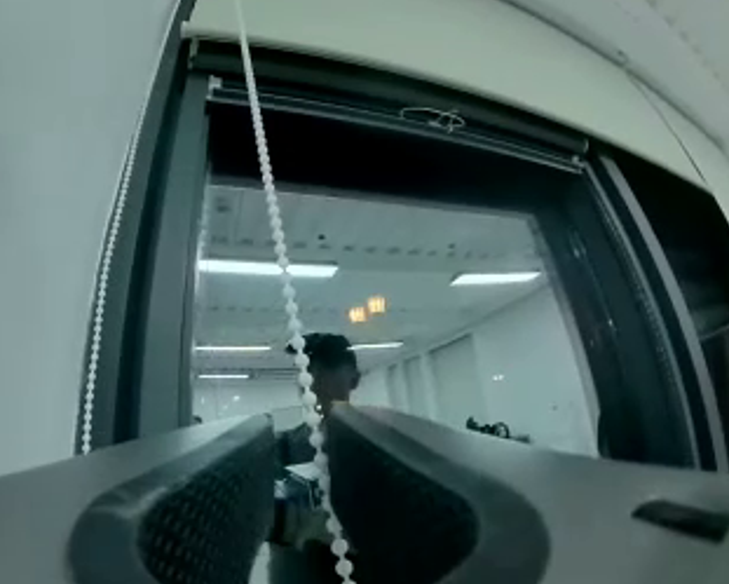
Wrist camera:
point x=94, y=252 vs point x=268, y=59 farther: point x=268, y=59
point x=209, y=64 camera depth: 38.3 cm
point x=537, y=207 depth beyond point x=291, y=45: 38.4 cm
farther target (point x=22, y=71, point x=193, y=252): point x=193, y=252
